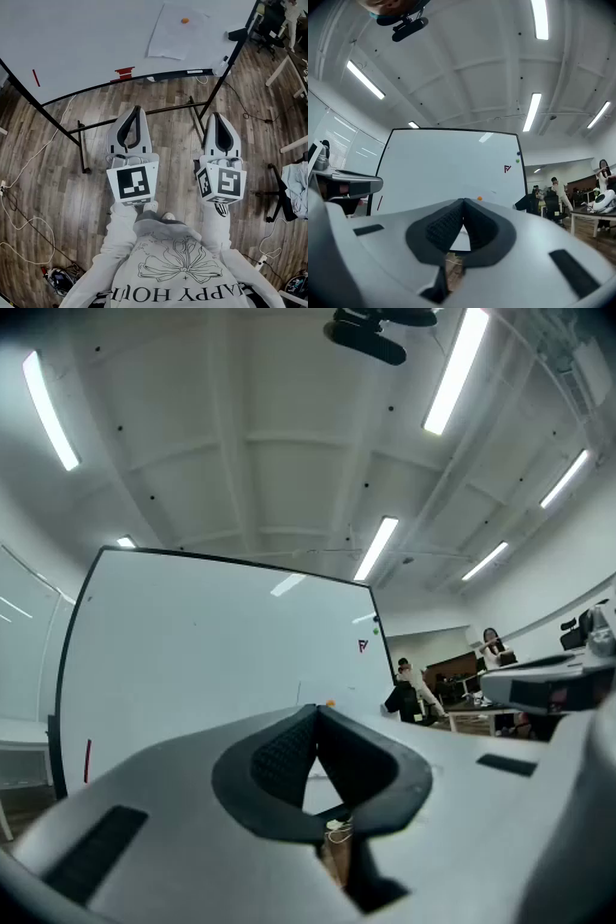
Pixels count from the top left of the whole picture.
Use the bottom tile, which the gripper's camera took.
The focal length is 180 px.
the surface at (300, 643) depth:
0.64 m
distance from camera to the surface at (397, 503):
2.58 m
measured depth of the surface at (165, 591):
0.51 m
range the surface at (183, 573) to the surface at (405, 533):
3.82 m
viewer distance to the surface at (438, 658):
4.24 m
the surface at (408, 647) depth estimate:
4.37 m
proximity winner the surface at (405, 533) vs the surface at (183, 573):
the surface at (183, 573)
